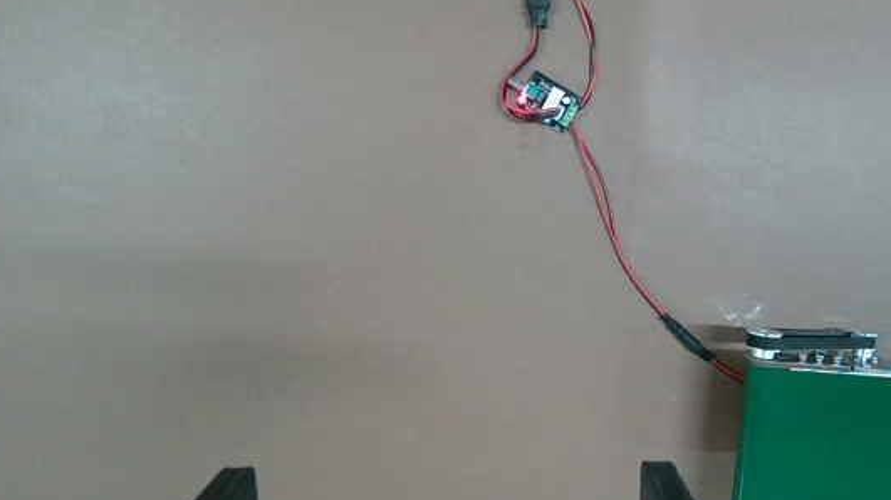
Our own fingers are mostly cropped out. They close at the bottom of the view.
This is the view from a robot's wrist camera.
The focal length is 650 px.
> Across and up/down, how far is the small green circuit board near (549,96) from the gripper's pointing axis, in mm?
58 mm to the right, then 145 mm up
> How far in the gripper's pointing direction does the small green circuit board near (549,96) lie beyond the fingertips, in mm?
409 mm
